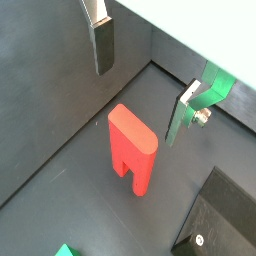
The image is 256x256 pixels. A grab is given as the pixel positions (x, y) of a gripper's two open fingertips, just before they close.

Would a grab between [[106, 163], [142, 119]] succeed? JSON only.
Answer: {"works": true}

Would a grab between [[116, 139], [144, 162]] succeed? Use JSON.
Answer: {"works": false, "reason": "too_narrow"}

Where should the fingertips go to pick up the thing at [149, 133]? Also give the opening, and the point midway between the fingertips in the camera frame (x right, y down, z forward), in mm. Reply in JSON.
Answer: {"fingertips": [[103, 127], [161, 175]], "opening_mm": 89, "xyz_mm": [7, 20, 199]}

